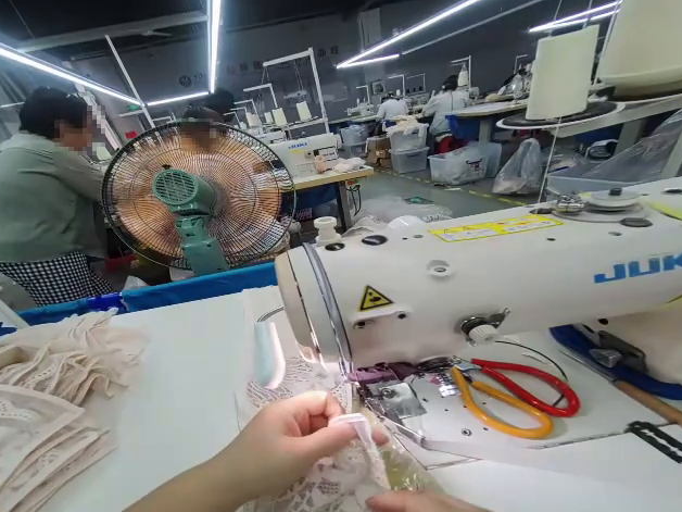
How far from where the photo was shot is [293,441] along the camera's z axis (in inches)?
8.59

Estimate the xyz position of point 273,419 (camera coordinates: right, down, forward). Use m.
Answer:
(-0.049, 0.156, 0.230)

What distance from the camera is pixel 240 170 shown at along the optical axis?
0.910 metres

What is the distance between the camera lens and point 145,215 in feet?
2.806

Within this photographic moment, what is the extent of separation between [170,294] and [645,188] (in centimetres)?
73.8

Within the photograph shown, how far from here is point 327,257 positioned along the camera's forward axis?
227 millimetres

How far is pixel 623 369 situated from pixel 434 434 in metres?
0.201

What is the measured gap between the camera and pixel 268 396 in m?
0.358

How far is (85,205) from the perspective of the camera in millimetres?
1190

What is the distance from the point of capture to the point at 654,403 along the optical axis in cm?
34.2

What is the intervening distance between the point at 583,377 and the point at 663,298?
0.572ft

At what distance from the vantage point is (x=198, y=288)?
2.317 feet

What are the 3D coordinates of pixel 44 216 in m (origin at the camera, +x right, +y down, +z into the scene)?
(-1.036, -0.188, 1.071)

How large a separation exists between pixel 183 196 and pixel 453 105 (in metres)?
4.483

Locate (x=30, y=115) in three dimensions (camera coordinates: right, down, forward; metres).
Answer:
(-1.028, -0.618, 1.040)

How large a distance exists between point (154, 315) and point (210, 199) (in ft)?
1.592

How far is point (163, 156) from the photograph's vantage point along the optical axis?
954mm
